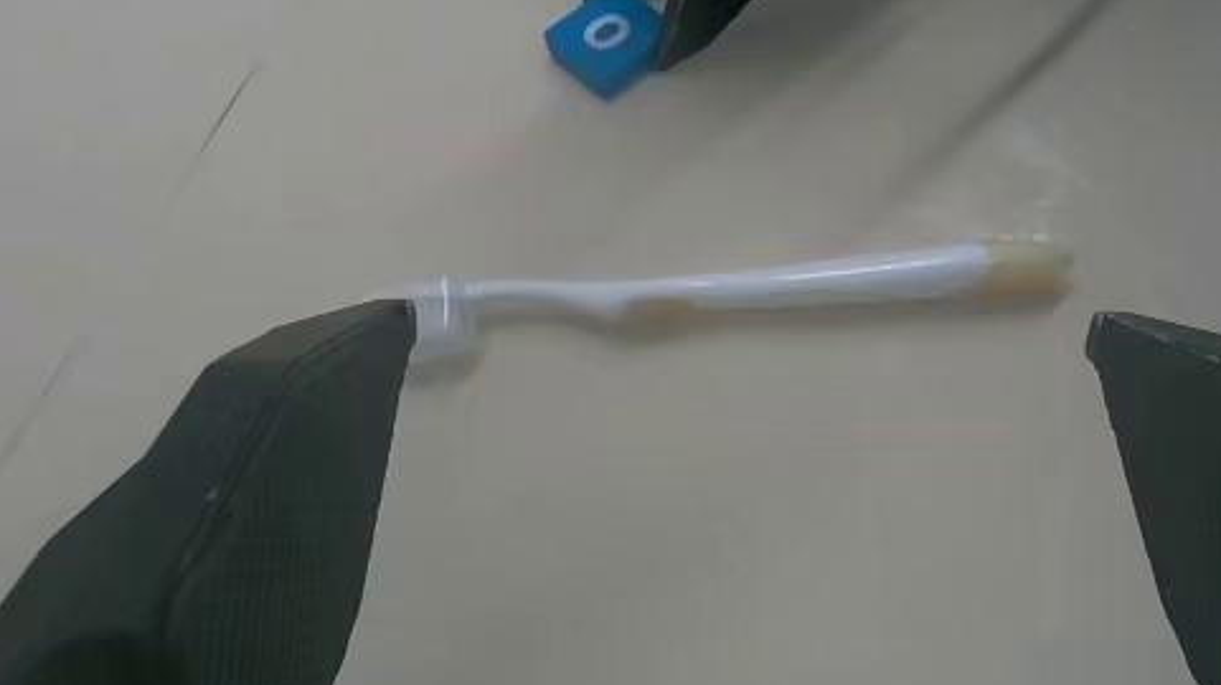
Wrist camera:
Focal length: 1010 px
[request] Need depth of the small blue tile from the camera. (Unit: centimetres) No need to be exact. Return JSON.
[reply] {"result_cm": 32}
[request] Exceeds 8 centimeters in width: the small blue tile? Return JSON.
[reply] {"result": false}
[request] Give me the direct distance from the small blue tile @ <605, 44> to the toothbrush @ <988, 267>. (Unit: centimetres) No need to be exact. Return JSON.
[reply] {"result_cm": 14}
